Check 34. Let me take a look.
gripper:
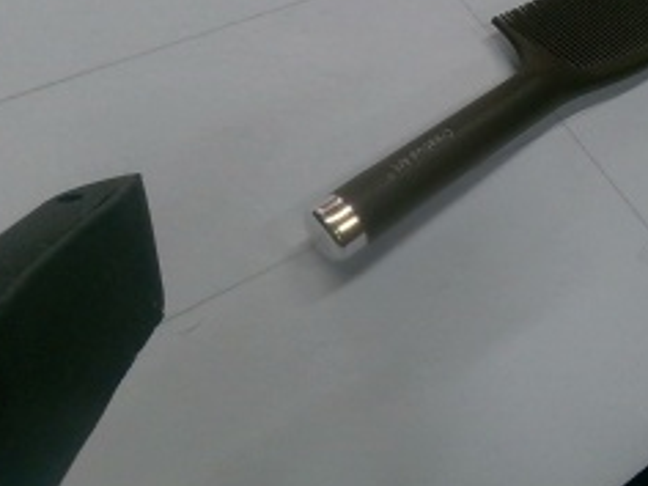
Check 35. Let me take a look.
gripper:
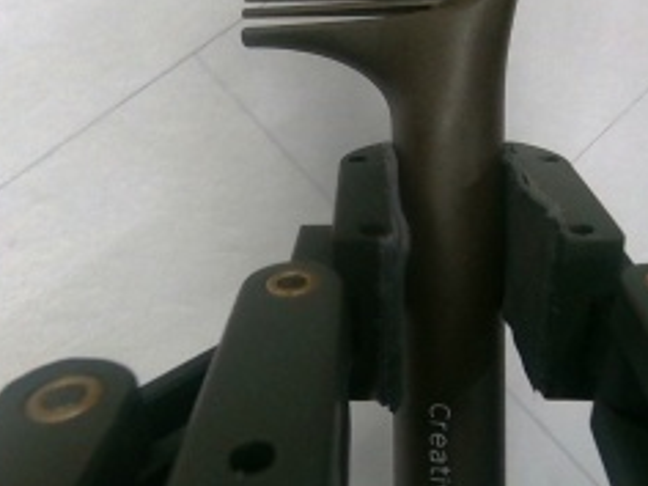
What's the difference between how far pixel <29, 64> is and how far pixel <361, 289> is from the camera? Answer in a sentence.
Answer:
Relative to pixel <361, 289>, pixel <29, 64> is further back by 0.087 meters.
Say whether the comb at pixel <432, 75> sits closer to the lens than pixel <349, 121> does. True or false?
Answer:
True.
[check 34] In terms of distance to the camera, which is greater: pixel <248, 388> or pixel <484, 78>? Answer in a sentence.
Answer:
Checking pixel <248, 388> against pixel <484, 78>, the farther from the camera turns out to be pixel <484, 78>.
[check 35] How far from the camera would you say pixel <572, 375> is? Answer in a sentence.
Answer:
The image puts pixel <572, 375> at a depth of 0.084 meters.
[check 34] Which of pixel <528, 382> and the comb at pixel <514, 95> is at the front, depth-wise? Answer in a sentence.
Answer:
From the camera's viewpoint, the closer of pixel <528, 382> and the comb at pixel <514, 95> is pixel <528, 382>.
